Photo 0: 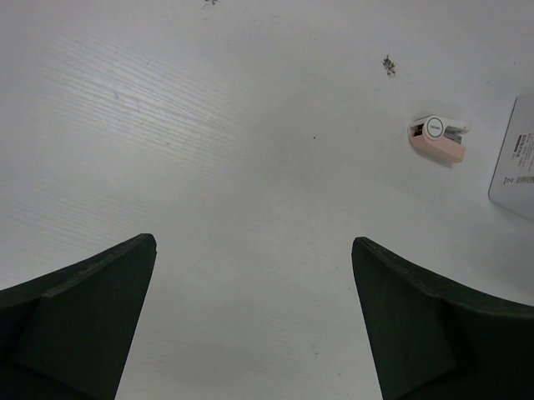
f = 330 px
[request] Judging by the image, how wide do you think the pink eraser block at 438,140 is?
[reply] 62 millimeters.
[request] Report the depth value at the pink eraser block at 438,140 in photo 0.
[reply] 342 millimeters.
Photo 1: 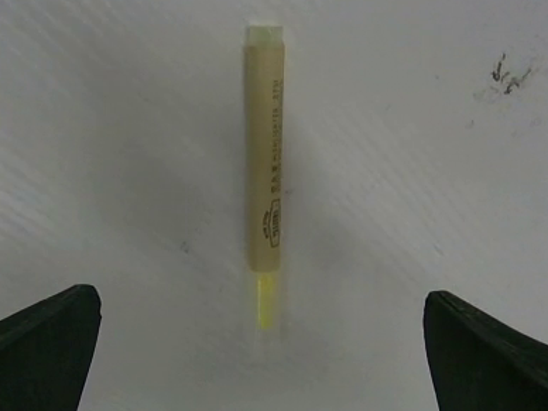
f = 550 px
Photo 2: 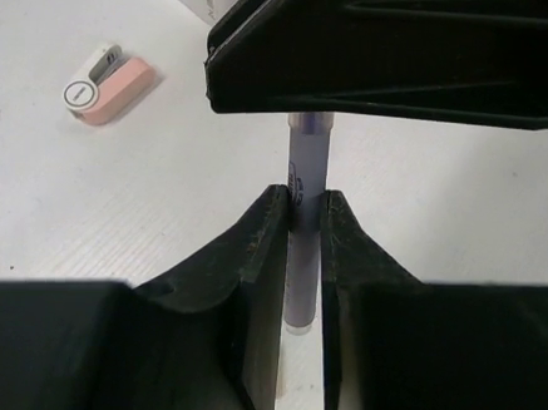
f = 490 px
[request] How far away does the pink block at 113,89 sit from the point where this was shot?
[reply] 365 millimeters.
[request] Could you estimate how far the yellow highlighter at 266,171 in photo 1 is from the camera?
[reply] 184 millimeters.
